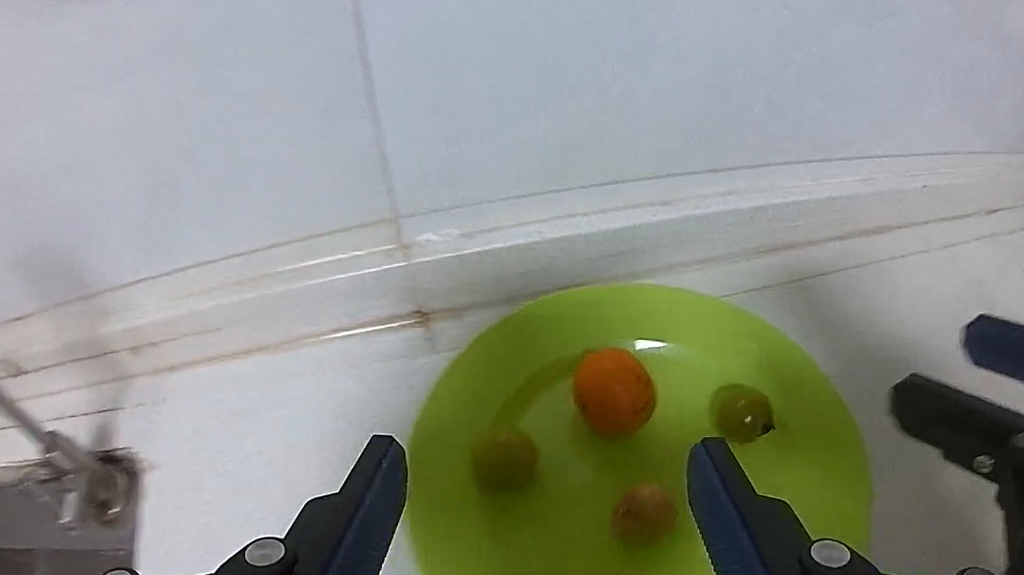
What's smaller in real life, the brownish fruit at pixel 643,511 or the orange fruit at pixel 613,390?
The brownish fruit

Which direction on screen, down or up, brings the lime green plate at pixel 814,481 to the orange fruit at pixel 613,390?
Up

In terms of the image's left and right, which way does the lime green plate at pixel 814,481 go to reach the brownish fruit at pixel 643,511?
Left

